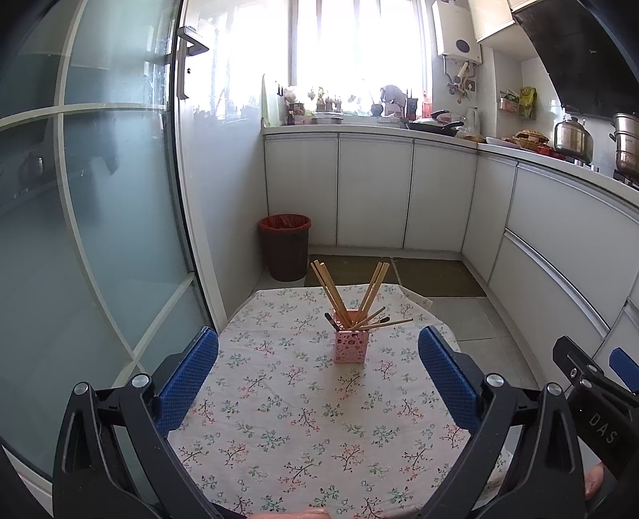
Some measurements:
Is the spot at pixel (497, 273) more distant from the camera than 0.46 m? yes
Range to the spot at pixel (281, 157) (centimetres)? 124.7 cm
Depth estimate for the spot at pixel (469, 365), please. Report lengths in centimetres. 7.7 cm
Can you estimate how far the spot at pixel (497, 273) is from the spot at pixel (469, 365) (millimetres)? 1217 mm
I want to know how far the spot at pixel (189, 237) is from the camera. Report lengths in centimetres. 47.0 cm
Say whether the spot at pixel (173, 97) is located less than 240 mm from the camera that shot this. no
